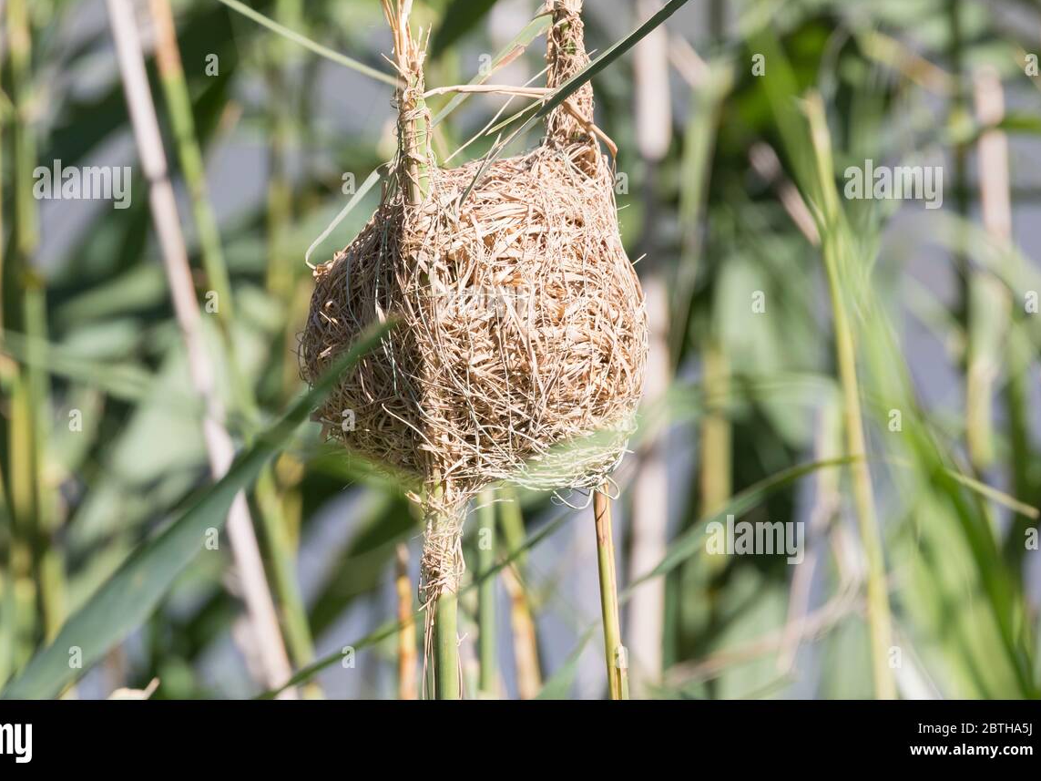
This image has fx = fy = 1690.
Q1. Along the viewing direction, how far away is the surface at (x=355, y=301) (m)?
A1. The depth is 0.571 metres.

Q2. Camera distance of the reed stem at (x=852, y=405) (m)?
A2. About 0.721 metres from the camera.

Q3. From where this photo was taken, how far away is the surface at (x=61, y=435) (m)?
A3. Roughly 0.955 metres from the viewpoint.

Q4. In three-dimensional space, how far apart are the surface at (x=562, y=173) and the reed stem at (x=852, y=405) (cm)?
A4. Just about 19.9 centimetres.

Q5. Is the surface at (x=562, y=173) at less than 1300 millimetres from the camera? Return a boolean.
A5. true

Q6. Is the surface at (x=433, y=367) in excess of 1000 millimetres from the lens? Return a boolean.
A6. false

